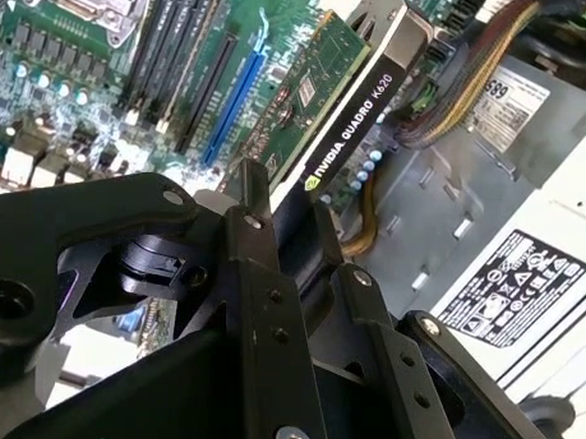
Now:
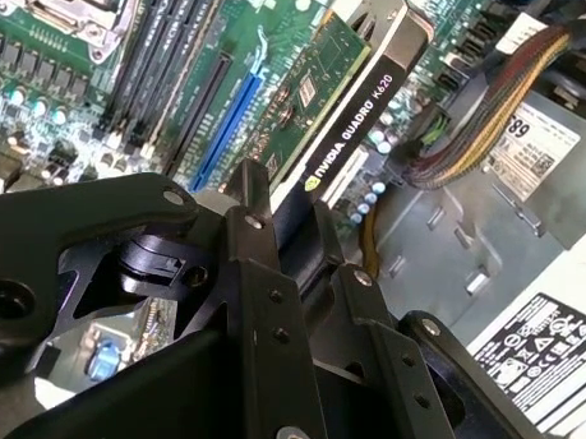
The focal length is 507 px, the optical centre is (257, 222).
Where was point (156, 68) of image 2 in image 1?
[168, 50]
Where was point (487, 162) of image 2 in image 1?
[471, 123]
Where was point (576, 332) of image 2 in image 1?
[551, 266]
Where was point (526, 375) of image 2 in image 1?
[509, 309]
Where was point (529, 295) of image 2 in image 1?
[506, 232]
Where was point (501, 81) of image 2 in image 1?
[479, 46]
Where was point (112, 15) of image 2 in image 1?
[128, 3]
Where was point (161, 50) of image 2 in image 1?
[172, 33]
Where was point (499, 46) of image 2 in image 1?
[478, 16]
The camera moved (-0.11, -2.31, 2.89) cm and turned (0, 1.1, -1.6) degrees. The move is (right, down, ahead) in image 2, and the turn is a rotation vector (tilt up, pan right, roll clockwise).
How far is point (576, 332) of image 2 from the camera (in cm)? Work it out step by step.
Same point in image 1: (551, 266)
Lens distortion: small
With the camera's turn undone = (551, 266) rotated by (0, -1.1, 1.6) degrees = (537, 273)
Disparity in y = 273 - 332 = -59 px
Pixels from centre = 273 - 222 = 51 px
Depth = (focal length · move down - pixels from centre · move ahead) / disparity = (507 · (-2.31) - 51 · 2.89) / (-59) = (-1171.17 - 147.39) / (-59) = -1318.56 / (-59) = 22.3 cm
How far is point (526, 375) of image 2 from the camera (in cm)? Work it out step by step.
Same point in image 1: (509, 309)
Lens distortion: small
With the camera's turn undone = (509, 309) rotated by (0, -1.1, 1.6) degrees = (494, 315)
Disparity in y = 315 - 375 = -60 px
Pixels from centre = 315 - 222 = 93 px
Depth = (focal length · move down - pixels from centre · move ahead) / disparity = (507 · (-2.31) - 93 · 2.89) / (-60) = (-1171.17 - 268.77) / (-60) = -1439.94 / (-60) = 24.0 cm
